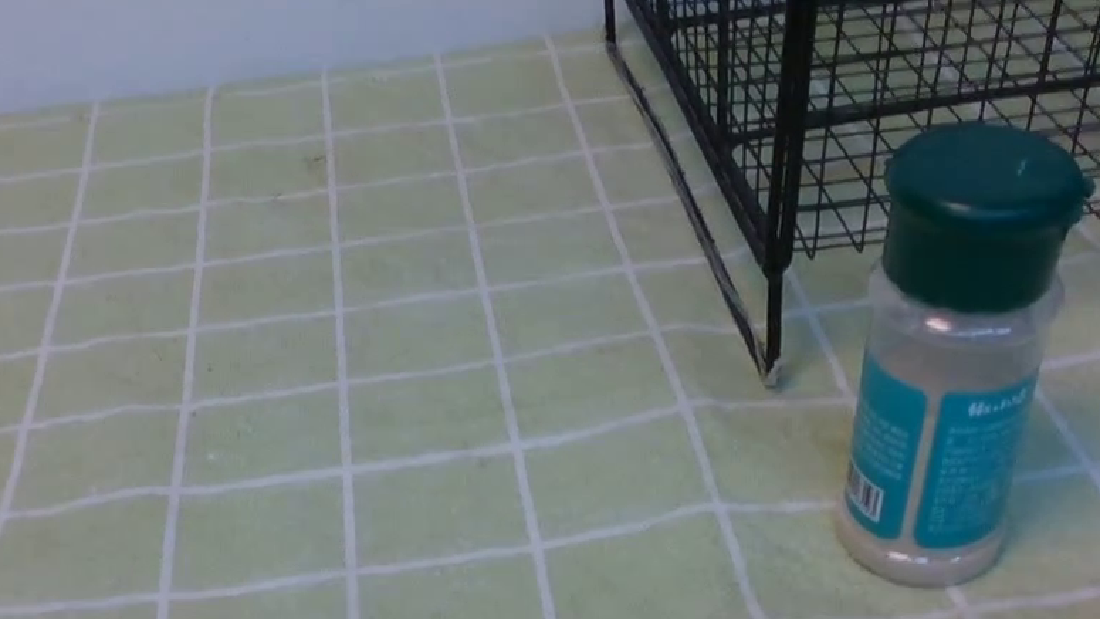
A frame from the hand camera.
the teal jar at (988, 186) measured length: 106 millimetres.
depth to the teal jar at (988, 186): 248 millimetres.
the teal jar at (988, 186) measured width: 35 millimetres.
